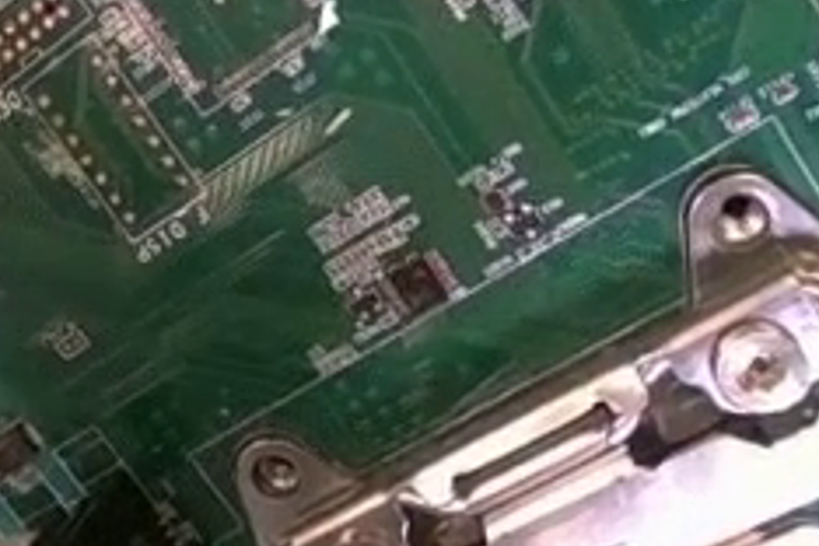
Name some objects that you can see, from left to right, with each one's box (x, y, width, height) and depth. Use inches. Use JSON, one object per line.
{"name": "metal screw", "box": [252, 452, 49, 45], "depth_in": 6.2}
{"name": "metal screw", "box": [710, 318, 98, 95], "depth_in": 5.2}
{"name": "metal screw", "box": [714, 192, 56, 56], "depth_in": 5.2}

